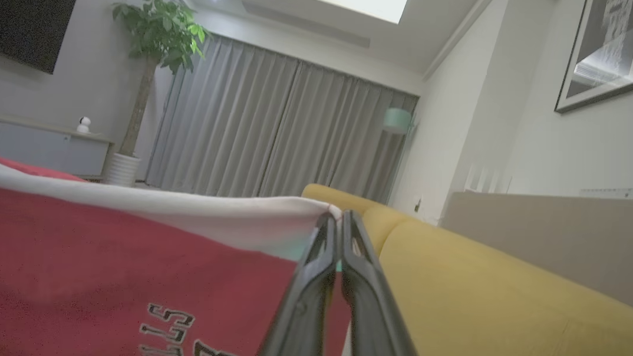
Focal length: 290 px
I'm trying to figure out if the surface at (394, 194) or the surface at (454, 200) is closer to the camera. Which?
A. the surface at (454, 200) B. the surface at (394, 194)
A. the surface at (454, 200)
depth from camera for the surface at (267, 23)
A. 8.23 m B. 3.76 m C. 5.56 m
B. 3.76 m
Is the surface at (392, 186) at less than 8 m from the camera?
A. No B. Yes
B. Yes
